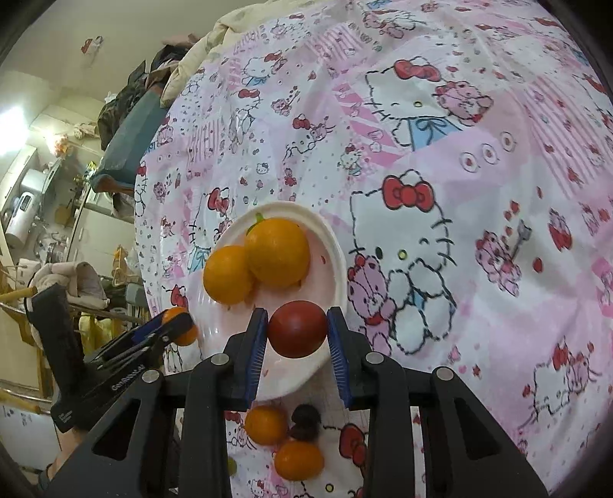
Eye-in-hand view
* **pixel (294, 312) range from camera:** 12 centimetres
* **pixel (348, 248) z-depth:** 19 centimetres
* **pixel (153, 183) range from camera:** 43 centimetres
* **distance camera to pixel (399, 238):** 16 centimetres
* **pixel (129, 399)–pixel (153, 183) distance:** 51 centimetres
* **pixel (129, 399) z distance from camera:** 5 centimetres
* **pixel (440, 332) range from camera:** 14 centimetres
